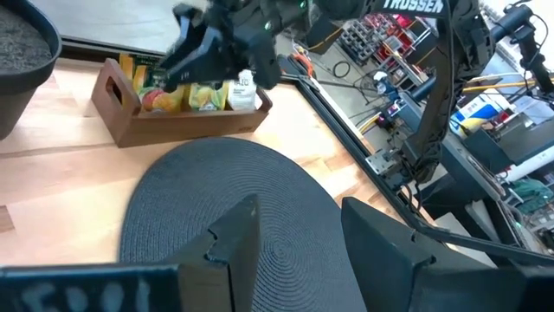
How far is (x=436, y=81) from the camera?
1.657 ft

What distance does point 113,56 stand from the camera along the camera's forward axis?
0.383 m

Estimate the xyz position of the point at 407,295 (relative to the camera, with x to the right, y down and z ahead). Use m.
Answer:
(0.029, 0.032, 0.064)

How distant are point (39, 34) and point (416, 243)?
306 millimetres

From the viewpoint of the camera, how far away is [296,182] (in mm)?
479

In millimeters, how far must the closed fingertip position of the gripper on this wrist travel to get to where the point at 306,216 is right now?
339

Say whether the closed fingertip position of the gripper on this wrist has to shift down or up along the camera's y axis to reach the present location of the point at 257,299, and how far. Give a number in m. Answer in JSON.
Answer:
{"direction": "down", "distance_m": 0.130}

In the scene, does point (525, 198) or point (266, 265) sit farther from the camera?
point (525, 198)

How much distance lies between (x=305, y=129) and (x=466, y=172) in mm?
587

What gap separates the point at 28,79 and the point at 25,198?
0.322 feet

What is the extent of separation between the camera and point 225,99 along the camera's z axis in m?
0.415

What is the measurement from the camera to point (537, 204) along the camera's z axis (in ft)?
11.399

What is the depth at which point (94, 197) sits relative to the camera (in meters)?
0.261

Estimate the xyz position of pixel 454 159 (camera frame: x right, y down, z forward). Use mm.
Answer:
(560, 4, 888)

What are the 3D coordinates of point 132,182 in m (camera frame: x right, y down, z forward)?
(-0.155, 0.025, 0.294)

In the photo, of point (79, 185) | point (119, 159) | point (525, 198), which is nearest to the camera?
point (79, 185)

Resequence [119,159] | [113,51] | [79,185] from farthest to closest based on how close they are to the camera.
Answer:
[113,51]
[119,159]
[79,185]

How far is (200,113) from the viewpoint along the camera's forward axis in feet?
1.189

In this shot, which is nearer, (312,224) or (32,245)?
(32,245)

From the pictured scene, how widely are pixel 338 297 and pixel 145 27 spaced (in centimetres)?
235.1

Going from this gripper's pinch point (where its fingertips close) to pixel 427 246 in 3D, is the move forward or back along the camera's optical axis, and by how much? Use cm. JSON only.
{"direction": "back", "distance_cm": 4.2}

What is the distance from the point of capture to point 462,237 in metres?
0.605

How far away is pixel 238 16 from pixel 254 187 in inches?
8.71

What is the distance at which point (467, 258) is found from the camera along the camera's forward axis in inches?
2.51

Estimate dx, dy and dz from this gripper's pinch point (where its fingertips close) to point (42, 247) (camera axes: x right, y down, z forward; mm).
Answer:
(-193, 49, 104)

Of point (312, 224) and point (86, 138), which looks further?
point (312, 224)

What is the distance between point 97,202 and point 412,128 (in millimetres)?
969
